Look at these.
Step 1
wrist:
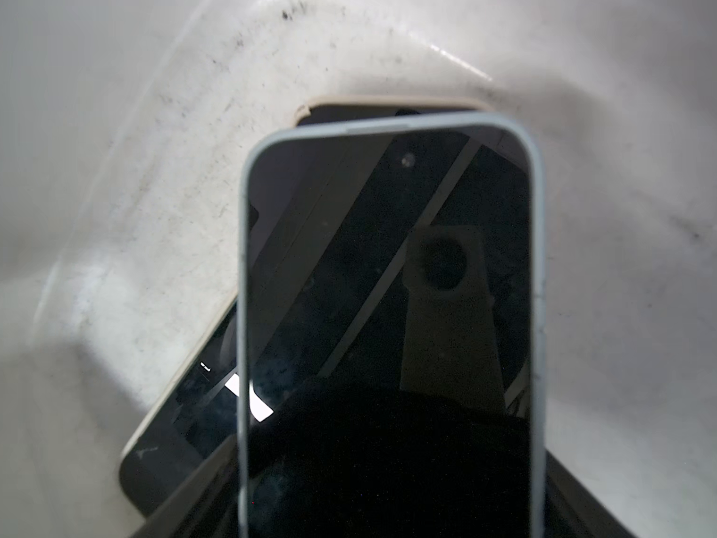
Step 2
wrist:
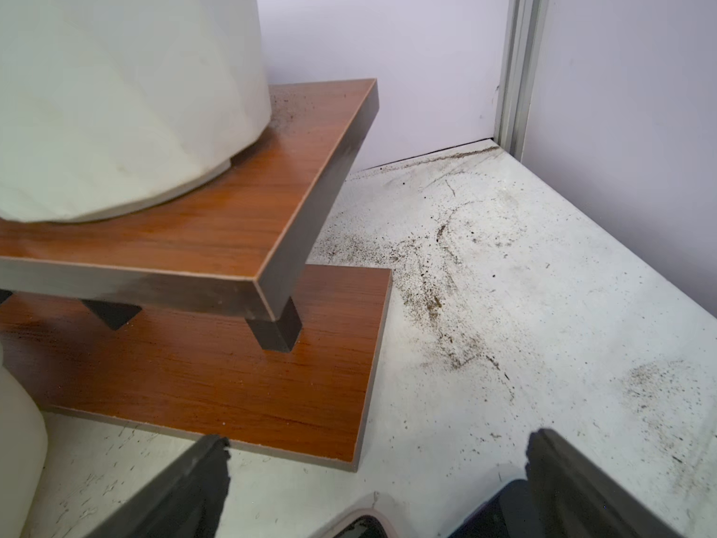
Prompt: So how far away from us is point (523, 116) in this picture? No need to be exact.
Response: 43 centimetres.

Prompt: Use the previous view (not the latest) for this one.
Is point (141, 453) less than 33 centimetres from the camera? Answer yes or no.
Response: Yes.

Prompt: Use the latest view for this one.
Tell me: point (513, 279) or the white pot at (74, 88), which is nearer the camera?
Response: The white pot at (74, 88).

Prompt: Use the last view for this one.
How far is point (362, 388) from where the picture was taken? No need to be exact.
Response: 22 centimetres.

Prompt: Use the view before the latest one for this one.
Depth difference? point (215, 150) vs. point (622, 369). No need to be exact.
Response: 3 centimetres.

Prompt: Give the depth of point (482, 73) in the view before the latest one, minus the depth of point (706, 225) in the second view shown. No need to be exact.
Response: -12 centimetres.

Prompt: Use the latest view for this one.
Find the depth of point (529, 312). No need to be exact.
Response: 25 centimetres.

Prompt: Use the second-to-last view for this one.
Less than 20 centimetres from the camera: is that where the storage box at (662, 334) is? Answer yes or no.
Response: Yes.

